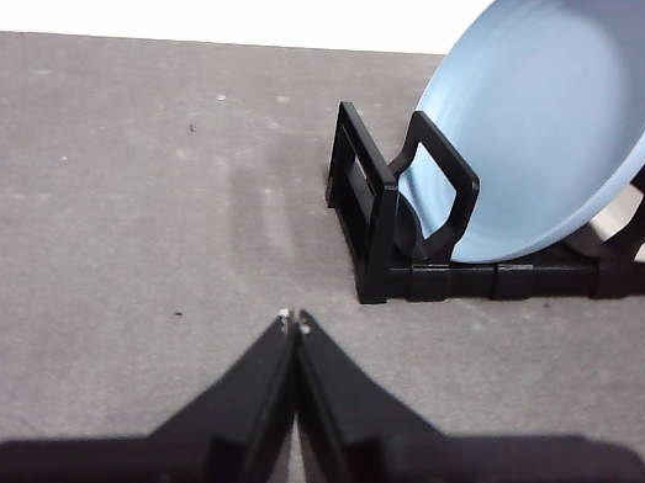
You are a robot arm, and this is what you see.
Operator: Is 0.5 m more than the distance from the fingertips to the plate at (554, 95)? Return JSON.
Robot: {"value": true}
